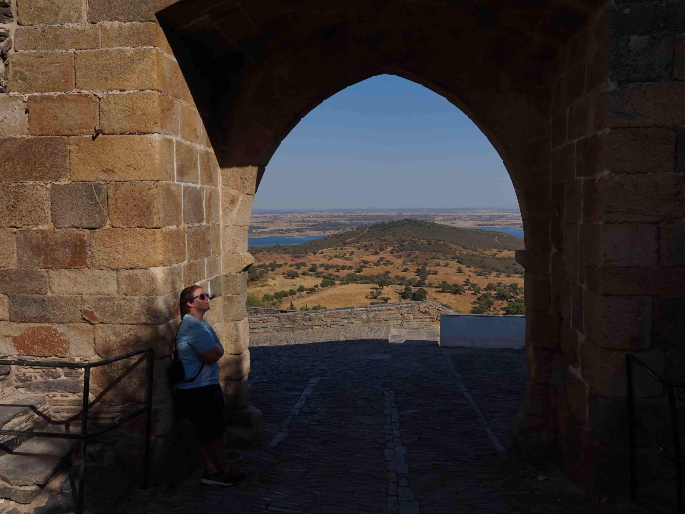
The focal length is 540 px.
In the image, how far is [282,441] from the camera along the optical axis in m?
5.33

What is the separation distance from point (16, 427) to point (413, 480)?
2981mm

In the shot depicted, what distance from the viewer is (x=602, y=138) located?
3.52m

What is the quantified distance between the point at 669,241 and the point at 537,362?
1.63m

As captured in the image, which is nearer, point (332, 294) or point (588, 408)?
point (588, 408)

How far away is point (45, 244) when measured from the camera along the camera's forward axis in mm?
3818

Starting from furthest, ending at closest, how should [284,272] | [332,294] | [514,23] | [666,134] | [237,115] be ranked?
[284,272] → [332,294] → [237,115] → [514,23] → [666,134]

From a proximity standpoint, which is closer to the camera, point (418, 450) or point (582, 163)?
point (582, 163)

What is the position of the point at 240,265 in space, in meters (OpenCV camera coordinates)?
(-0.96, 0.08, 5.03)

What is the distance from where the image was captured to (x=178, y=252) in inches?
157

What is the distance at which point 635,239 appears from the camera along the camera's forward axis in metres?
3.48

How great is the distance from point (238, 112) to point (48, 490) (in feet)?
10.9

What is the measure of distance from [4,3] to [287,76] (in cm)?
220

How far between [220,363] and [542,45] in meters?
3.92

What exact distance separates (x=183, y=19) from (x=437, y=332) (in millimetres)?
11998

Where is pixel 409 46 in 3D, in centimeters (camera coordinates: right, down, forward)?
(59, -188, 482)

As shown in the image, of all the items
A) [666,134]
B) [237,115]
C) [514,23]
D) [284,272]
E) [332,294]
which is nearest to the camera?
[666,134]

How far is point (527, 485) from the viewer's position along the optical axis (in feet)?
13.7

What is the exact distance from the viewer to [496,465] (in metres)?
4.68

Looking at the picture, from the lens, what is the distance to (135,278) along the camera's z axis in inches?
147

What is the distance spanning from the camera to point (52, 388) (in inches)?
153

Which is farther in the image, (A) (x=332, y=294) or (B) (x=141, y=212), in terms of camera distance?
(A) (x=332, y=294)

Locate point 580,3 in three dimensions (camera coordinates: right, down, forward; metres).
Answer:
(1.58, -1.68, 3.60)
